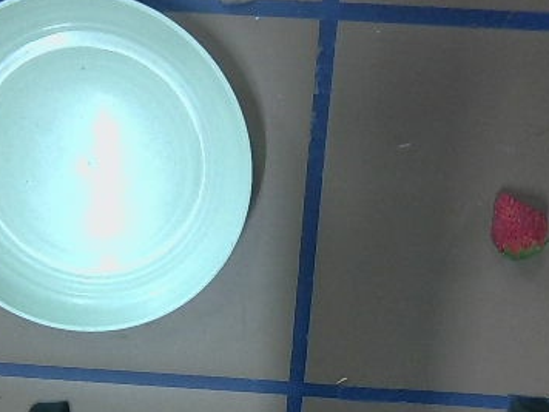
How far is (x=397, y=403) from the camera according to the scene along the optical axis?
0.472 metres

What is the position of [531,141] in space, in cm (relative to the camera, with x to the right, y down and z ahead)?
(14.9, -3.7, 43.0)

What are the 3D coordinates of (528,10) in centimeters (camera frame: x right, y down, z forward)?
(14.0, -10.8, 41.2)

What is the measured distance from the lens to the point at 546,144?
0.431 meters

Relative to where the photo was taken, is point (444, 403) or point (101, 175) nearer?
point (101, 175)

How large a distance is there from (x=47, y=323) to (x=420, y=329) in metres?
0.231

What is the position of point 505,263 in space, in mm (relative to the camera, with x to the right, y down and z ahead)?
(141, 35, 448)

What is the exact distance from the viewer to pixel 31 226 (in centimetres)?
43.2

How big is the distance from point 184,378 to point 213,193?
0.428 feet

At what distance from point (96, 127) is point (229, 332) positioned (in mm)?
153

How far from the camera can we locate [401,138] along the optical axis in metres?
0.429

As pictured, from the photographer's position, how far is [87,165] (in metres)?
0.425

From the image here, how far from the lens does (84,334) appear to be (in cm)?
45.8

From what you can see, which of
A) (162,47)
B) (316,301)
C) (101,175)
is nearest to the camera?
(162,47)

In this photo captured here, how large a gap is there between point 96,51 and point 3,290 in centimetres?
15.2

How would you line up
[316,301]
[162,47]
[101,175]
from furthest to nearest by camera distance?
[316,301] → [101,175] → [162,47]

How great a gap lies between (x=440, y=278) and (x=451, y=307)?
0.069 feet

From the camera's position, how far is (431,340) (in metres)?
0.461

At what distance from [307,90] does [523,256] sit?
0.156 meters

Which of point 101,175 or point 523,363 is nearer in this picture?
point 101,175

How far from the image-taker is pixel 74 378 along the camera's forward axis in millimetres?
465

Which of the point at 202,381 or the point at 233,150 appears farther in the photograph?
the point at 202,381

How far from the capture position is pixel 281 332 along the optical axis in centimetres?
45.9
